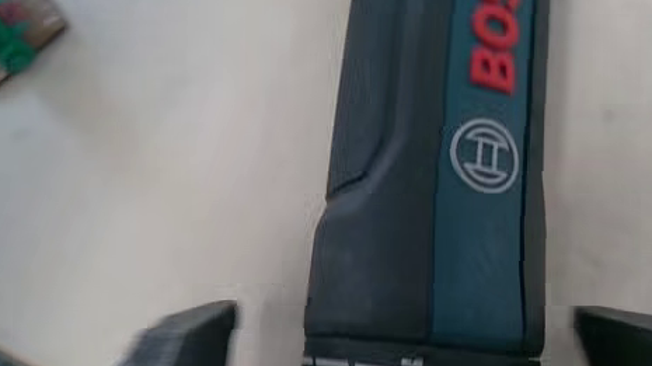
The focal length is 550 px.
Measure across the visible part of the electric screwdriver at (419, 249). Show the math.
Real span: about 3.9 cm
Endpoints: (314, 245), (542, 255)
Span in pixels = sqrt((542 - 314)^2 + (255 - 245)^2) = 228 px
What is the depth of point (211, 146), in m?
0.126
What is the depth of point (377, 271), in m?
0.086
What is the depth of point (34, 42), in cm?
13.7
